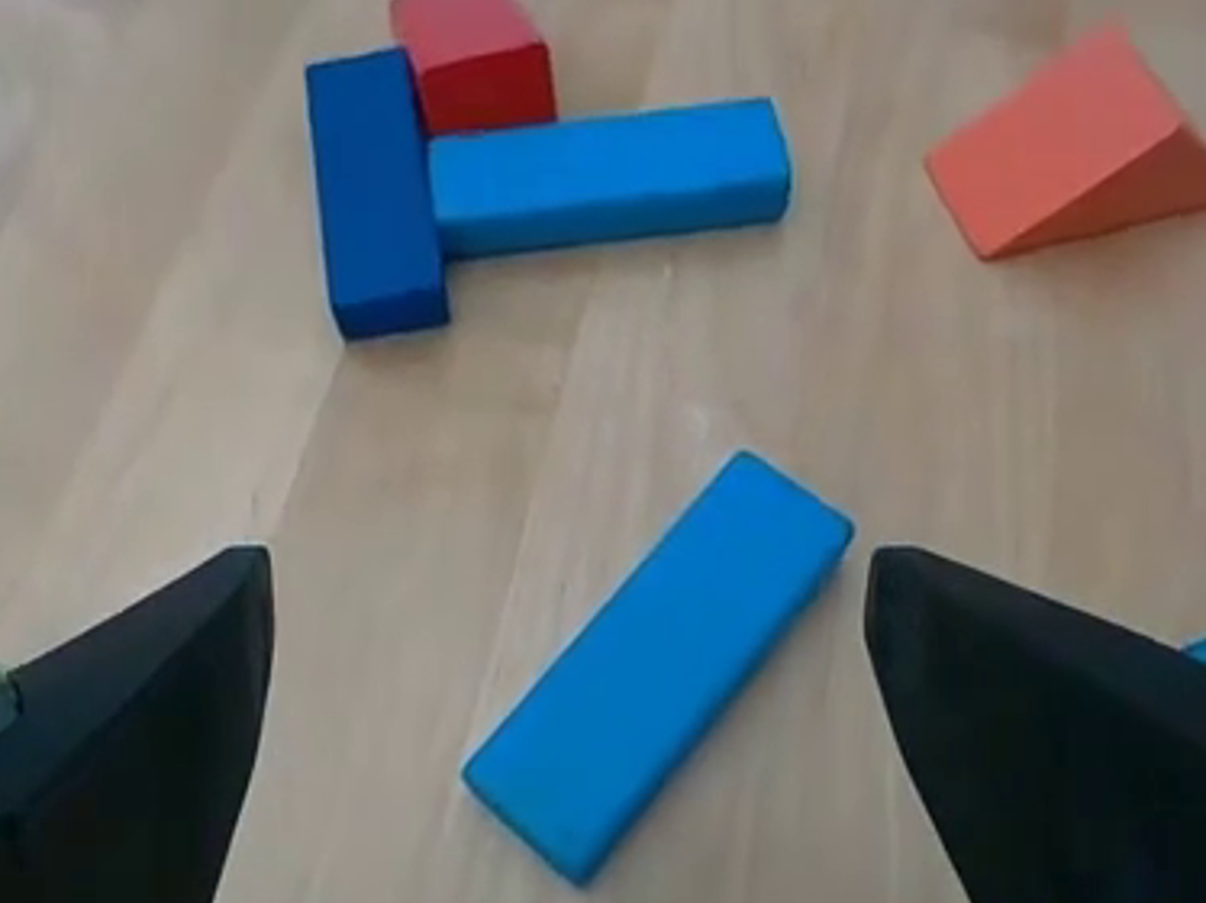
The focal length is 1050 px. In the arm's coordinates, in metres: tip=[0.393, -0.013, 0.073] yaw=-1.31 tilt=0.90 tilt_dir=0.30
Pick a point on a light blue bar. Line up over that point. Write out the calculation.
Light blue bar: pixel (662, 665)
Where the gripper would land: (556, 766)
Offset right in the picture ~ 0.018 m
Offset up in the picture ~ 0.015 m
Picture right, in the arm's axes = (cos(yaw), sin(yaw)) = (cos(-1.31), sin(-1.31)) = (0.258, -0.966)
Picture up, in the arm's axes = (-sin(yaw), cos(yaw)) = (0.966, 0.258)
Move = offset right * picture right + offset up * picture up = 0.018 * (0.258, -0.966) + 0.015 * (0.966, 0.258) = (0.019, -0.014) m
Goal = tip + move = (0.393, -0.013) + (0.019, -0.014) = (0.412, -0.027) m
Distance to move = sqrt(0.019**2 + (-0.014)**2) = 0.024 m
Lined up already (within 0.02 m)? 0.024 >= 0.02, so no
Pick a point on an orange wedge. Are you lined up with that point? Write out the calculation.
Orange wedge: pixel (1078, 143)
Where the gripper would land: (556, 766)
Offset right in the picture ~ 0.110 m
Offset up in the picture ~ 0.115 m
Picture right, in the arm's axes = (cos(yaw), sin(yaw)) = (cos(-1.31), sin(-1.31)) = (0.258, -0.966)
Picture up, in the arm's axes = (-sin(yaw), cos(yaw)) = (0.966, 0.258)
Move = offset right * picture right + offset up * picture up = 0.110 * (0.258, -0.966) + 0.115 * (0.966, 0.258) = (0.139, -0.077) m
Goal = tip + move = (0.393, -0.013) + (0.139, -0.077) = (0.532, -0.090) m
Distance to move = sqrt(0.139**2 + (-0.077)**2) = 0.159 m
Lined up (within 0.02 m)? 0.159 >= 0.02, so no
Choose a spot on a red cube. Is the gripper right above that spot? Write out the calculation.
Red cube: pixel (475, 53)
Where the gripper would land: (556, 766)
Offset right in the picture ~ -0.010 m
Offset up in the picture ~ 0.148 m
Picture right, in the arm's axes = (cos(yaw), sin(yaw)) = (cos(-1.31), sin(-1.31)) = (0.258, -0.966)
Picture up, in the arm's axes = (-sin(yaw), cos(yaw)) = (0.966, 0.258)
Move = offset right * picture right + offset up * picture up = -0.010 * (0.258, -0.966) + 0.148 * (0.966, 0.258) = (0.140, 0.048) m
Goal = tip + move = (0.393, -0.013) + (0.140, 0.048) = (0.533, 0.035) m
Distance to move = sqrt(0.140**2 + 0.048**2) = 0.148 m
Lined up (within 0.02 m)? 0.148 >= 0.02, so no
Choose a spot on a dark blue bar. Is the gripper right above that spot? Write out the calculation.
Dark blue bar: pixel (372, 195)
Where the gripper would land: (556, 766)
Offset right in the picture ~ -0.033 m
Offset up in the picture ~ 0.120 m
Picture right, in the arm's axes = (cos(yaw), sin(yaw)) = (cos(-1.31), sin(-1.31)) = (0.258, -0.966)
Picture up, in the arm's axes = (-sin(yaw), cos(yaw)) = (0.966, 0.258)
Move = offset right * picture right + offset up * picture up = -0.033 * (0.258, -0.966) + 0.120 * (0.966, 0.258) = (0.107, 0.063) m
Goal = tip + move = (0.393, -0.013) + (0.107, 0.063) = (0.500, 0.050) m
Distance to move = sqrt(0.107**2 + 0.063**2) = 0.124 m
Lined up (within 0.02 m)? 0.124 >= 0.02, so no
